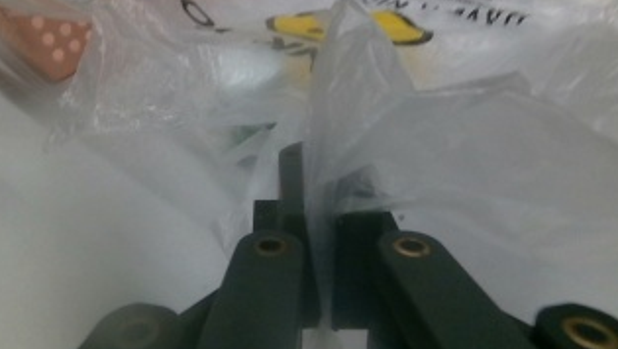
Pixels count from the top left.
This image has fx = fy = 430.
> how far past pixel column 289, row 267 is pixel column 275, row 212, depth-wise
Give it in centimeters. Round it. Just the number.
2
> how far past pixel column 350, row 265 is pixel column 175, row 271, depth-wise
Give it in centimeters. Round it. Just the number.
14
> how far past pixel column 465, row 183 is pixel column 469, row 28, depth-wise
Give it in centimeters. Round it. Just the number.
9
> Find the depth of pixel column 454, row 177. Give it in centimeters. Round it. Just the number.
22
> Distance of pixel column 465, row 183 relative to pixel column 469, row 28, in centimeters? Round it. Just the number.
14
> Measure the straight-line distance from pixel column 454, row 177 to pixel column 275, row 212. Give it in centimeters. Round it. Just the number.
16
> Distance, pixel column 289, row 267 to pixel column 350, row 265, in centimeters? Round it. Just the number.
2
